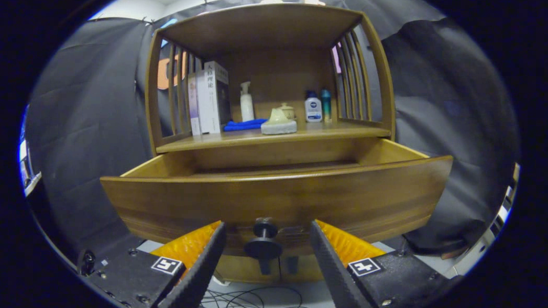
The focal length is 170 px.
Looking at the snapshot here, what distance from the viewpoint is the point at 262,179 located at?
0.135 meters

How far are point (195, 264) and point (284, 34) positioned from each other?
64.8 centimetres

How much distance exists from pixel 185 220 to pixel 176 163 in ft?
0.867

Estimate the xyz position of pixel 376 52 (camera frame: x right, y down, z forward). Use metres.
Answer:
(0.233, -0.269, 0.256)

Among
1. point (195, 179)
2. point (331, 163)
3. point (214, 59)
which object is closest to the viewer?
point (195, 179)

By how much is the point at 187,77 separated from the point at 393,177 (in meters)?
0.603

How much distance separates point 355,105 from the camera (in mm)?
466

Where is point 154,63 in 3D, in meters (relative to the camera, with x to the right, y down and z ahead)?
(-0.304, -0.270, 0.284)

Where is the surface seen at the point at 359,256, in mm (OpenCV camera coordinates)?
(53, 73, 75)

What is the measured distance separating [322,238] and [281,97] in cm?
60.7

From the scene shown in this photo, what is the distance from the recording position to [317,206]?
14.3 centimetres

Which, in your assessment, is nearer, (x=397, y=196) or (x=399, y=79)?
(x=397, y=196)

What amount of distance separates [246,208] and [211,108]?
0.430m

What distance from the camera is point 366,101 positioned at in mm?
379

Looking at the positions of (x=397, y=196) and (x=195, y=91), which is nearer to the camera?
(x=397, y=196)

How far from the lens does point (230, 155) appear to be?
43.7 centimetres

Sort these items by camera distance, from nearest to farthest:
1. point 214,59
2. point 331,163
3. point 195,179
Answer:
point 195,179 → point 331,163 → point 214,59

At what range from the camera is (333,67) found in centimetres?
55.1

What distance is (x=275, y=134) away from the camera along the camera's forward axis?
0.330 meters

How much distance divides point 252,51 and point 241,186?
661 millimetres

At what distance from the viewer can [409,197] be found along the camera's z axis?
5.67 inches

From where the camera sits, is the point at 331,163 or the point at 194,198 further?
the point at 331,163

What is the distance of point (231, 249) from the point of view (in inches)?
6.25
